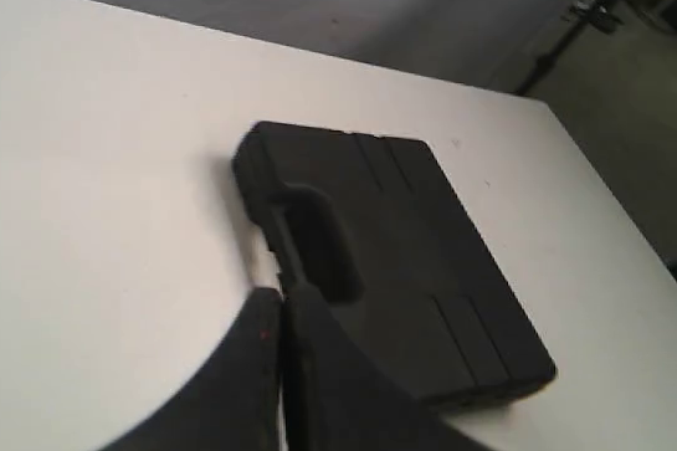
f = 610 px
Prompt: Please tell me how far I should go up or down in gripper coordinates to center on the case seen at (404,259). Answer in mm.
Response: It's 160 millimeters down.

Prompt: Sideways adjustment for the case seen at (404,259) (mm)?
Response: It comes to 104 millimeters to the right.

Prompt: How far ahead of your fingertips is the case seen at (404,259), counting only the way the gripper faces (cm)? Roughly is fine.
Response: I'd say 36 centimeters.

